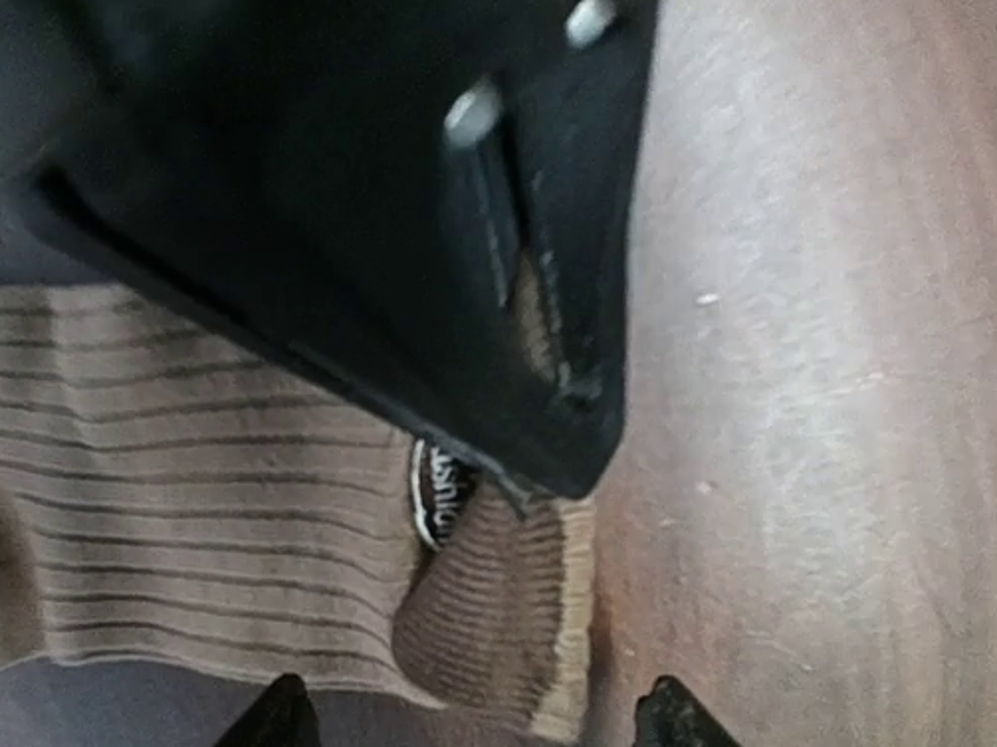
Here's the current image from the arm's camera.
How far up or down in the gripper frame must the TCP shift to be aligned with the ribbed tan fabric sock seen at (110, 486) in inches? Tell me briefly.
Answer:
0.6in up in the wrist view.
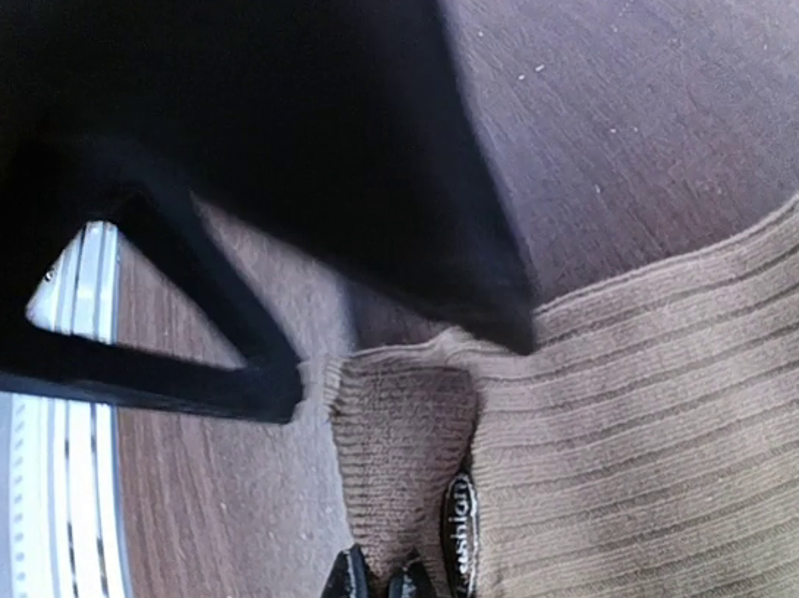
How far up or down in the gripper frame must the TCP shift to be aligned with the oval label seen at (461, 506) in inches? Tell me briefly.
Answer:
0.6in up in the wrist view.
